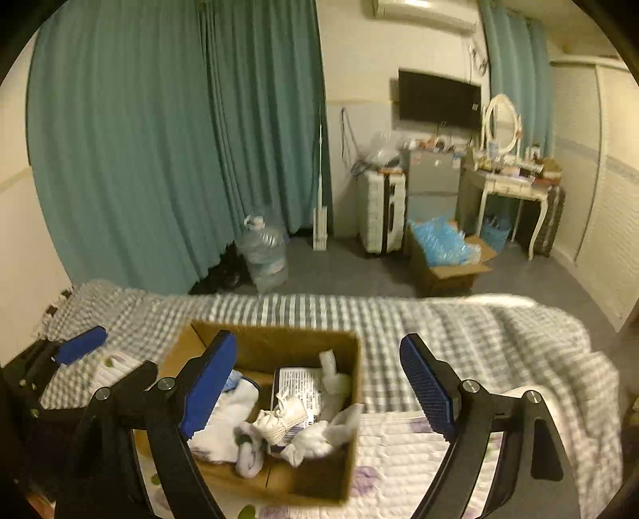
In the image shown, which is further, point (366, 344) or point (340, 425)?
point (366, 344)

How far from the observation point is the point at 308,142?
5.851 feet

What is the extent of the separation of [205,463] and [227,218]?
78.53 inches

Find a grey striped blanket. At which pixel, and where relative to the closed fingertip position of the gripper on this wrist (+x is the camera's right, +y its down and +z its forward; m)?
[459,331], offset (0.241, 0.074, 0.237)

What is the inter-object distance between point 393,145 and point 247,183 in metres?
1.225

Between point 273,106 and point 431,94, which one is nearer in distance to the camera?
point 431,94

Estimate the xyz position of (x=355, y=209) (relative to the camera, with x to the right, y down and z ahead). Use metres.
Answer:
(0.305, -0.483, 1.991)

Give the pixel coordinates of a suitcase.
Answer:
(379, 212)

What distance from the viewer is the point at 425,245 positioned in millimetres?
1321

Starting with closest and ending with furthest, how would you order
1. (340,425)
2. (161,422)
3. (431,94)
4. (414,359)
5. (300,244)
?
(161,422) < (414,359) < (340,425) < (431,94) < (300,244)

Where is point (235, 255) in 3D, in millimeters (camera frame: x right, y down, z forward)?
(-663, -95, 1874)

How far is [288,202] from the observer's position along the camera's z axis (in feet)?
6.639

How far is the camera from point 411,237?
153.2 centimetres

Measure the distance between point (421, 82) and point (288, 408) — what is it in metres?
2.021

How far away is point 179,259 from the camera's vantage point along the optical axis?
1.349 meters

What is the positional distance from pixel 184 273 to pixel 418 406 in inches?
59.03

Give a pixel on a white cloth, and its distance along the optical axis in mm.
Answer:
(224,422), 230 mm

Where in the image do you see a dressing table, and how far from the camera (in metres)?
(514,188), 1.326 metres

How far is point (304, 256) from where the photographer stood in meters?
1.916

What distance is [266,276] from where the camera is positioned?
5.127 ft

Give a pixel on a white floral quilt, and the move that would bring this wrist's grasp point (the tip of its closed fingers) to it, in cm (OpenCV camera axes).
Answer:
(403, 458), offset (10.0, 19.3, 8.8)

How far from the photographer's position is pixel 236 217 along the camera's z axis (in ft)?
6.787

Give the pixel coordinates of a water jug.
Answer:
(263,251)
